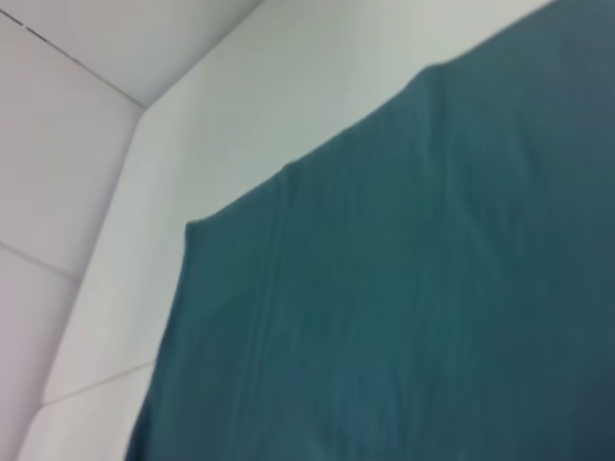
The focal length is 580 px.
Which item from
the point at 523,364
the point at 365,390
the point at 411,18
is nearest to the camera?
the point at 523,364

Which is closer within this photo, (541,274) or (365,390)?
(541,274)

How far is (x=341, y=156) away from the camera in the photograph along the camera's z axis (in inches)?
22.32

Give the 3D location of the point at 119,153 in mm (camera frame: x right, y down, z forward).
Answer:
(-359, -147, 1084)

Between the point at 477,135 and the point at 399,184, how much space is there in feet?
0.243

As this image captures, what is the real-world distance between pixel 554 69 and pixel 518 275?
159mm

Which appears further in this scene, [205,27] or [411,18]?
[205,27]

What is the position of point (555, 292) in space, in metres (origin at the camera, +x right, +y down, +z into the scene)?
(0.138, 0.034, 0.335)

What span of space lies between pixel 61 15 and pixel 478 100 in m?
0.794

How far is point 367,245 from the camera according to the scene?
476 millimetres

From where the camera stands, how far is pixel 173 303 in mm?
672

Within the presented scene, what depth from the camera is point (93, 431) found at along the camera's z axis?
2.202 ft

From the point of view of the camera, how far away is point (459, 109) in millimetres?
470

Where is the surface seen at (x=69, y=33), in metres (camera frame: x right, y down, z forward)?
(-0.416, -0.340, 1.002)

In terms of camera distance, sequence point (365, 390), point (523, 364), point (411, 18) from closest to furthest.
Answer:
point (523, 364), point (365, 390), point (411, 18)

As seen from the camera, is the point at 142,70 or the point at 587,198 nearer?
the point at 587,198

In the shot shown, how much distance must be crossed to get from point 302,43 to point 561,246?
51.4 centimetres

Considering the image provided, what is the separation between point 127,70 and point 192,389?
0.713 m

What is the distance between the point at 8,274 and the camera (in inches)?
34.87

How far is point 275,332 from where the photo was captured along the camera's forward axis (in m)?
0.510

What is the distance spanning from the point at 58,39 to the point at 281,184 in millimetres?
625

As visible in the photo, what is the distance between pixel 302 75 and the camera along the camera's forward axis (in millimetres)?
719

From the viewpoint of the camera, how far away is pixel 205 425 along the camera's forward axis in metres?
0.520
